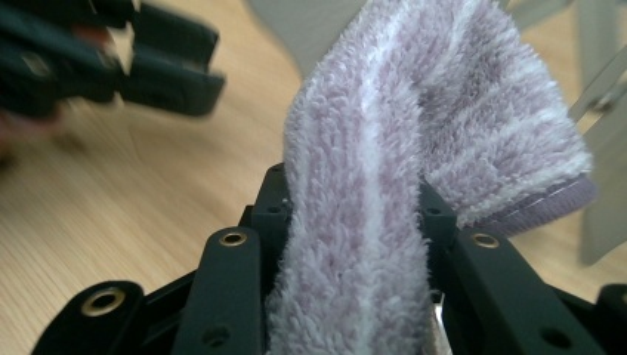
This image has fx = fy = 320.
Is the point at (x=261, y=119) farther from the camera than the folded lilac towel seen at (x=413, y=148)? Yes.
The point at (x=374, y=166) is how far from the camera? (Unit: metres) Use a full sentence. The depth of the point at (x=374, y=166) is 0.076 metres.
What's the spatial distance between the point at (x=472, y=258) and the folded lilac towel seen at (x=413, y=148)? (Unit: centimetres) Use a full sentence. Measured point to point, the point at (x=472, y=258) and the folded lilac towel seen at (x=413, y=148) are 3.1 centimetres apart.
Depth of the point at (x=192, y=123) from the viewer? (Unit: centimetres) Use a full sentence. From the lens, the point at (x=192, y=123) is about 20.4 centimetres away.
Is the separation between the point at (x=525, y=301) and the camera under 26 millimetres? No.
